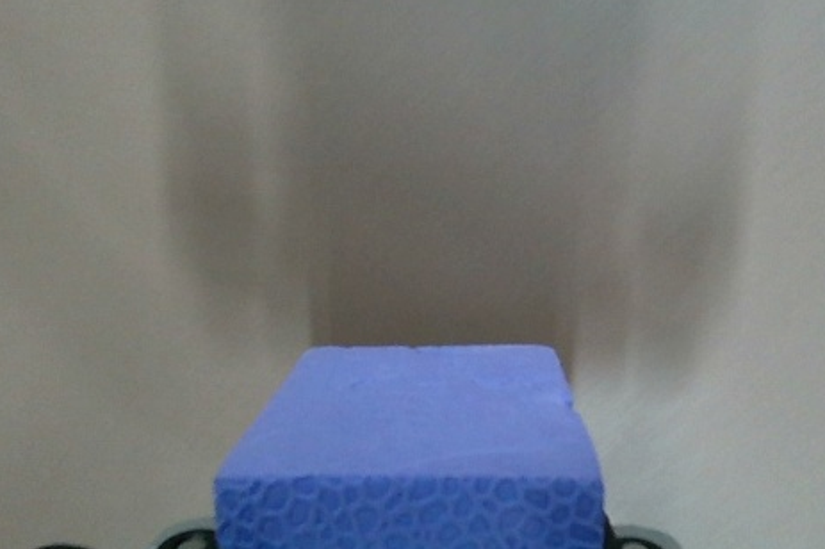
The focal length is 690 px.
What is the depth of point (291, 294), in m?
0.186
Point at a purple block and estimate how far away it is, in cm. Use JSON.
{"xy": [408, 498], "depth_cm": 10.4}
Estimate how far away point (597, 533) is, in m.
0.106
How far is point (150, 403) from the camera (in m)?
0.196
